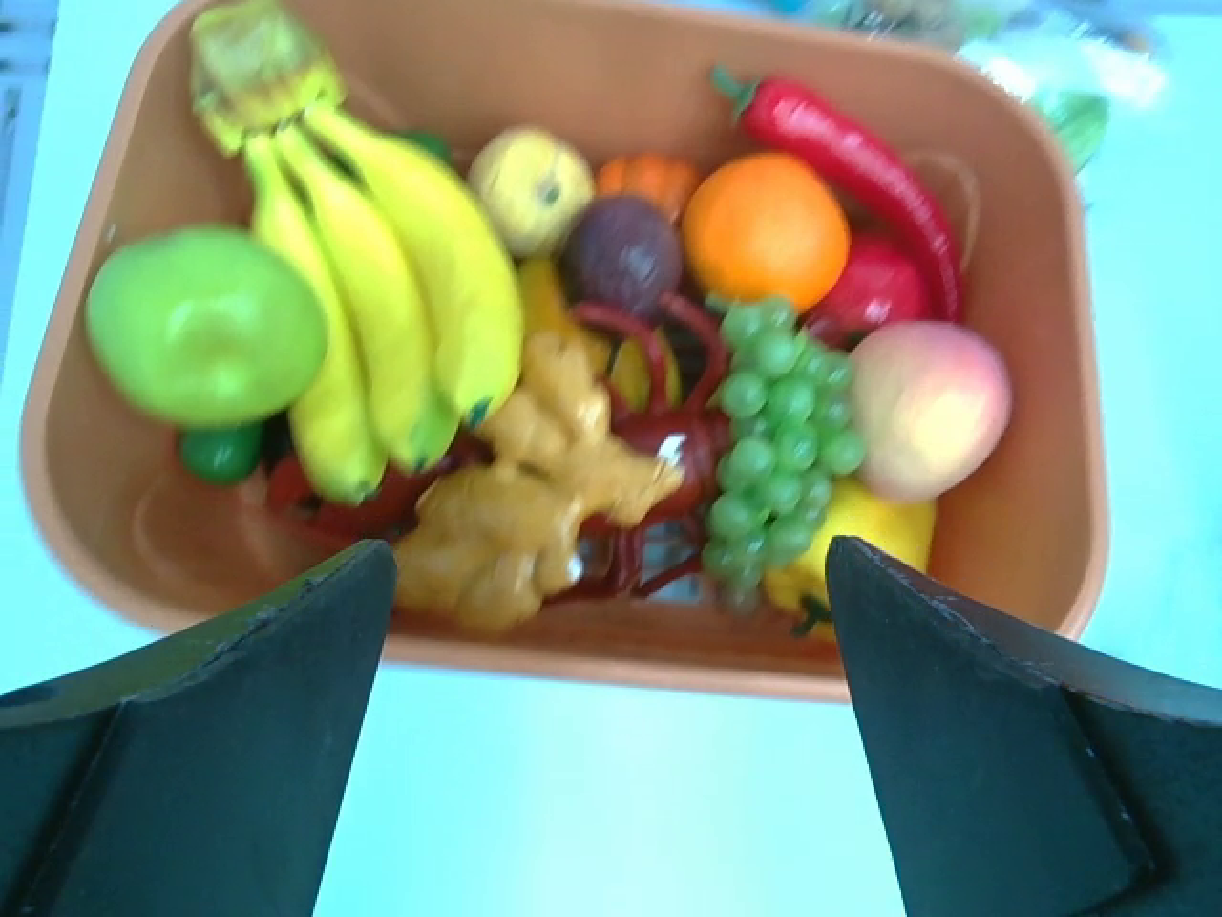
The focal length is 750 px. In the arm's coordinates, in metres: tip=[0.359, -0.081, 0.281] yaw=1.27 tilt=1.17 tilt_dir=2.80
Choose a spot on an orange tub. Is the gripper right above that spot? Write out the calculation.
Orange tub: pixel (631, 660)
Where the gripper would land: (565, 622)
Gap right in the image ≈ 0.019 m
Gap up in the image ≈ -0.021 m
Image right, in the arm's axes = (cos(yaw), sin(yaw)) = (cos(1.27), sin(1.27)) = (0.296, 0.955)
Image up, in the arm's axes = (-sin(yaw), cos(yaw)) = (-0.955, 0.296)
Move = gap right · image right + gap up · image up = 0.019 · (0.296, 0.955) + (-0.021) · (-0.955, 0.296) = (0.026, 0.012) m
Target = tip + move = (0.359, -0.081) + (0.026, 0.012) = (0.385, -0.069) m
Distance to move = √(0.026² + 0.012²) = 0.029 m
Lined up (within 0.02 m)? 0.029 ≥ 0.02, so no
